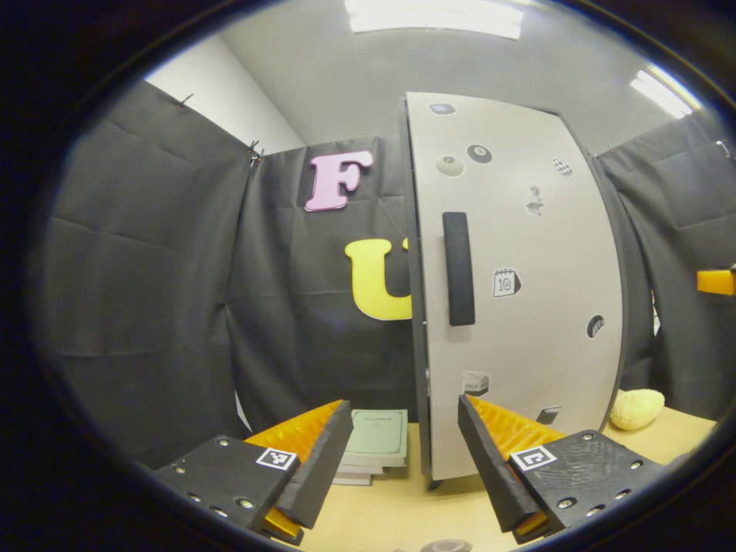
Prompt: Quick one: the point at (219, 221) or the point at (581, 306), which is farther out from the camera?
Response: point at (219, 221)

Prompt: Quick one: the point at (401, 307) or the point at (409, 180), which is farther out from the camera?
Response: point at (401, 307)

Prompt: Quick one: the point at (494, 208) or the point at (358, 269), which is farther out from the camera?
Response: point at (358, 269)

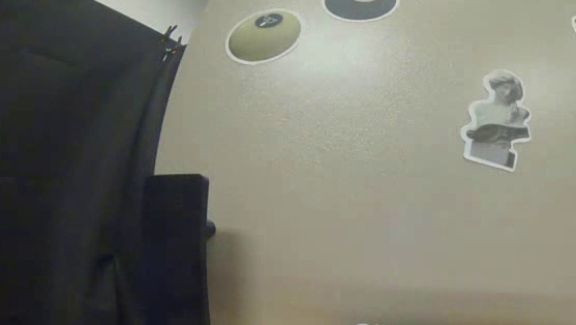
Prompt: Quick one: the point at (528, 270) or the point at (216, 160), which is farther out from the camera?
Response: point at (216, 160)

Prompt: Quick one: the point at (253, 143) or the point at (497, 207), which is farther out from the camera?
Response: point at (253, 143)

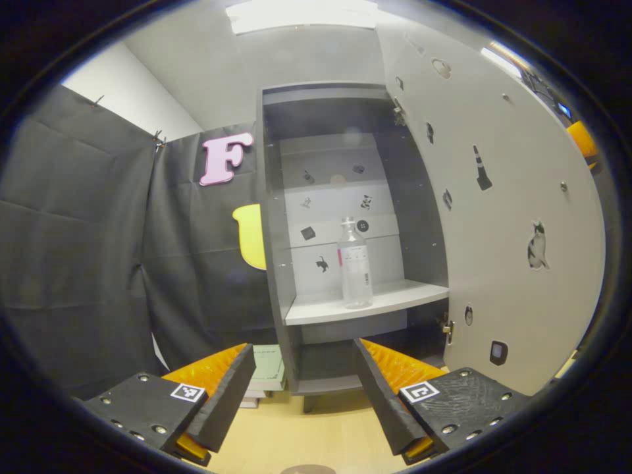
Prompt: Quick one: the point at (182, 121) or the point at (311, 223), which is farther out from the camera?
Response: point at (182, 121)

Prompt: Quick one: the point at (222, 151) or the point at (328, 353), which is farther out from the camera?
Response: point at (222, 151)

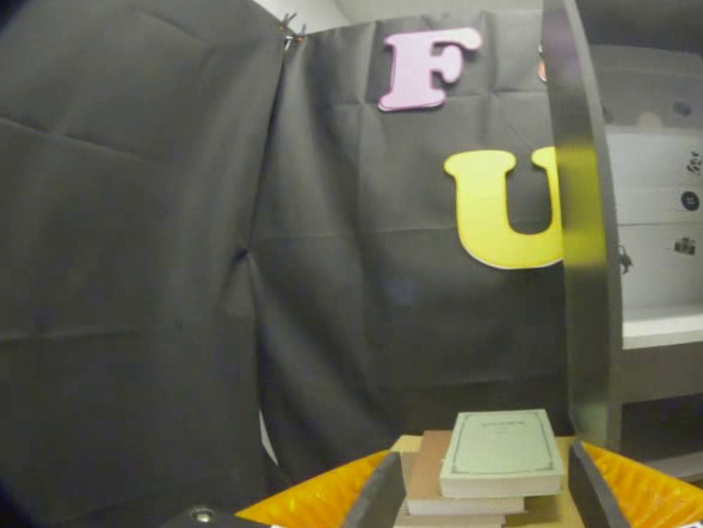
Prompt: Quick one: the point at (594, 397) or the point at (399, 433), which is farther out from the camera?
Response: point at (399, 433)

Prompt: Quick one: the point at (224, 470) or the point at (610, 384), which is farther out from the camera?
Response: point at (224, 470)

